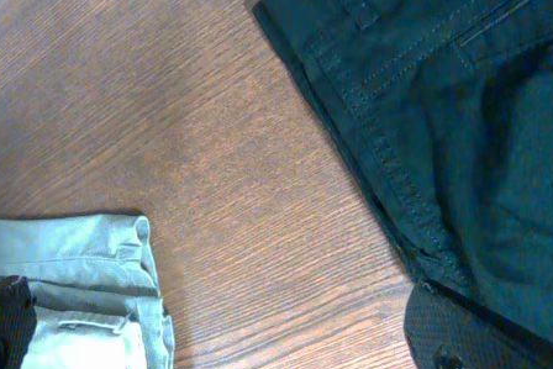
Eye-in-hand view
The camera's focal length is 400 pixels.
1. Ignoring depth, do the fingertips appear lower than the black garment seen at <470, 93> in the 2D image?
yes
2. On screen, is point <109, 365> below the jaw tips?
yes
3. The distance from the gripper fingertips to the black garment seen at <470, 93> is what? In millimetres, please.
approx. 182 millimeters
